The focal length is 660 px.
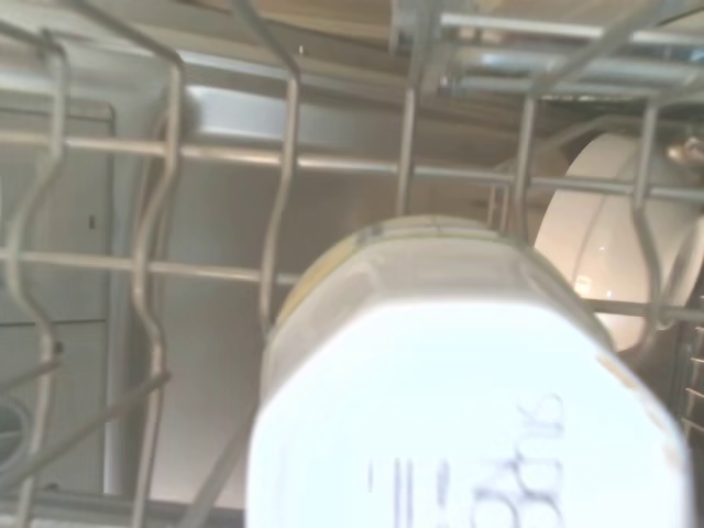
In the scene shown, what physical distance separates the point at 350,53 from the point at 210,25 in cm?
7.7

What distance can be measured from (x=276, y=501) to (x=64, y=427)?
0.865ft

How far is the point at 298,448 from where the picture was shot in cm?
9.3

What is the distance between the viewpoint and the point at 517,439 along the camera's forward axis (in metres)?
0.094

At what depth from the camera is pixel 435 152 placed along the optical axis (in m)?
0.393

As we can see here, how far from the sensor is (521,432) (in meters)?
0.094

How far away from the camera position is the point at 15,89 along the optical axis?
30.1cm

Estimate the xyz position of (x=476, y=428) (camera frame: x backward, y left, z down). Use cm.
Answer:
(-9.3, -1.6, 2.3)

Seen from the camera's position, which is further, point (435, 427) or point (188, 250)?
point (188, 250)

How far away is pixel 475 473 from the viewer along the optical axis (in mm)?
94

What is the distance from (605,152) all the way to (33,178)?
30.9 centimetres

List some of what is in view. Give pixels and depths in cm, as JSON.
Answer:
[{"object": "white dish", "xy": [601, 242], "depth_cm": 39.2}]

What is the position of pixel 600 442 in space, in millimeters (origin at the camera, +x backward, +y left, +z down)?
(-94, -34, 25)

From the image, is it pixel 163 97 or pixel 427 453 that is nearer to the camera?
pixel 427 453

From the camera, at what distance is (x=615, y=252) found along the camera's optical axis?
15.44 inches

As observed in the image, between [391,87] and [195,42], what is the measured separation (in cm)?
11.0

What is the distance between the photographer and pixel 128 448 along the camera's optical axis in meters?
0.339
